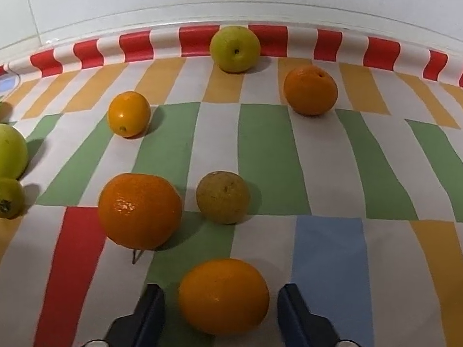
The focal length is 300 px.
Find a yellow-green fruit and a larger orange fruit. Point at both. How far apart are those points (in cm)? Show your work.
Yellow-green fruit: at (223, 195), depth ≈ 14.2 cm
Larger orange fruit: at (140, 208), depth ≈ 12.6 cm
Offset across the image ≈ 3.7 cm
Depth offset = 14.2 − 12.6 = 1.6 cm
Total distance = √(offset across the image² + depth offset²) = √(3.7² + 1.6²) = 4.0 cm
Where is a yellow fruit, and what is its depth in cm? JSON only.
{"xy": [129, 109], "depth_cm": 19.5}
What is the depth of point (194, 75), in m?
0.274
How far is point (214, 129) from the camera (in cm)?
21.1
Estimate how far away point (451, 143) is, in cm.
19.8
